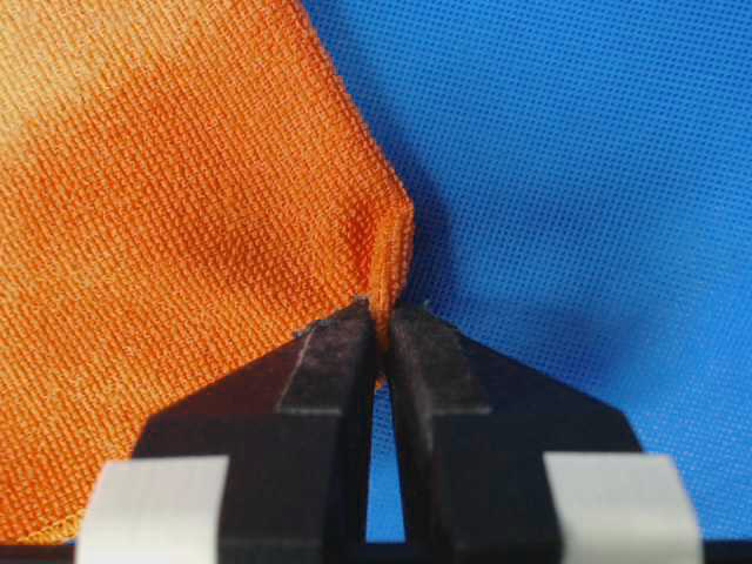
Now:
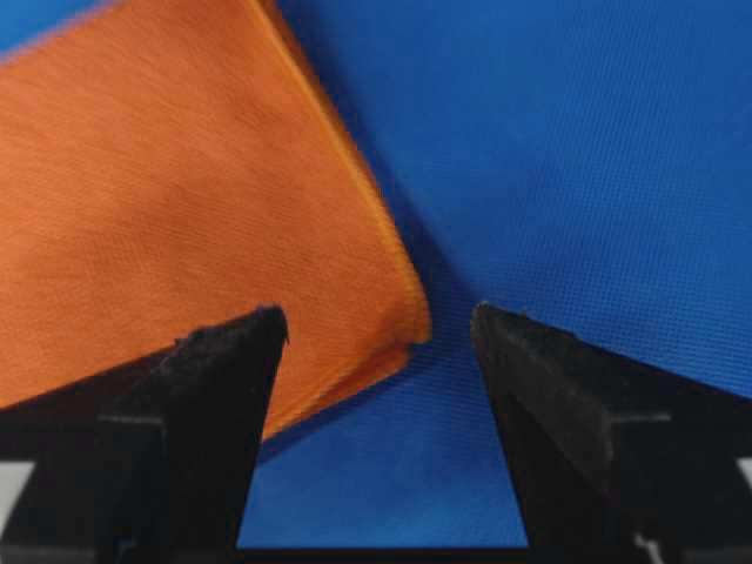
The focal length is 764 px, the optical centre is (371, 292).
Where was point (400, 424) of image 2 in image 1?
out of view
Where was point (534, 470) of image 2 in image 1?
on the gripper
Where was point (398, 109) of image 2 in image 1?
out of view
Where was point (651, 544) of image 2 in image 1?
on the gripper
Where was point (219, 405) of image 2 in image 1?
on the gripper
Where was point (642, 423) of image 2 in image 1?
on the gripper
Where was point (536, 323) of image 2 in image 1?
on the gripper
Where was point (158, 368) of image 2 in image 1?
on the gripper
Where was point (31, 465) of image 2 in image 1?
on the gripper
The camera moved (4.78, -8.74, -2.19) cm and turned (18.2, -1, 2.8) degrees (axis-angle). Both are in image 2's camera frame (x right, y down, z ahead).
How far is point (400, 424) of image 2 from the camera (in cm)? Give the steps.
In image 1: out of view, so can't triangulate
Estimated depth: about 20.8 cm
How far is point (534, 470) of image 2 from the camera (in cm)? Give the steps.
In image 1: it moves with the camera, so can't triangulate
Estimated depth: about 12.3 cm
